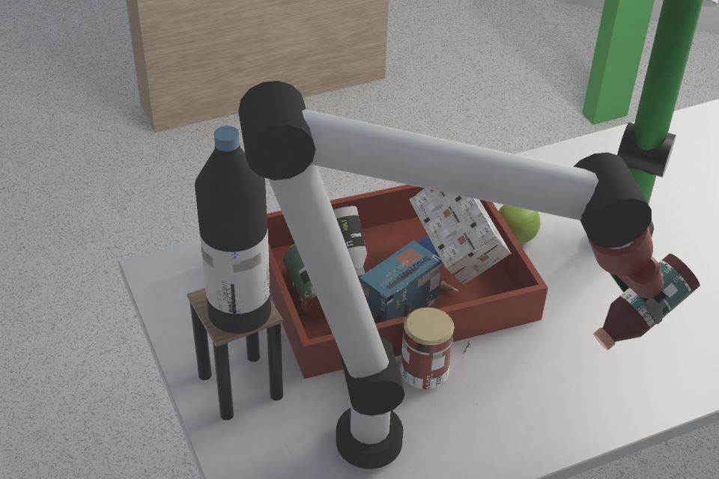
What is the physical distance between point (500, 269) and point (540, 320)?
0.414 ft

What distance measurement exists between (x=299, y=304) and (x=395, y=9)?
2.411 meters

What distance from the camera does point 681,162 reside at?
206.9cm

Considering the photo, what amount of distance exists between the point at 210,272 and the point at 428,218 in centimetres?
45.9

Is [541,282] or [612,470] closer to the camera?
[541,282]

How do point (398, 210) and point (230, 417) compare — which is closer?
point (230, 417)

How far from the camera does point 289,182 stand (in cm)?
118.3

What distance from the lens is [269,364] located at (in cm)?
158.1

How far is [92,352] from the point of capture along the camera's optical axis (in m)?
2.756

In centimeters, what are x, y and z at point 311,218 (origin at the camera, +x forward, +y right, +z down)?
(122.5, -5.3, -2.3)

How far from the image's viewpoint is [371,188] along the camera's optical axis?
10.638 ft

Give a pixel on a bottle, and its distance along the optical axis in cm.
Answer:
(234, 237), 137.3 cm

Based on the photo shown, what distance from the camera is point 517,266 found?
178.5cm

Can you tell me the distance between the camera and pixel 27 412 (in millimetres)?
2614

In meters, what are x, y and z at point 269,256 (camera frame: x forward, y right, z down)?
(1.750, -0.143, 0.027)

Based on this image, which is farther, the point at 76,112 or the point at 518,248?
the point at 76,112

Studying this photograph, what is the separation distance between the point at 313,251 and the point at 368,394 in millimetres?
267

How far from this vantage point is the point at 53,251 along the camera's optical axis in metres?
3.016
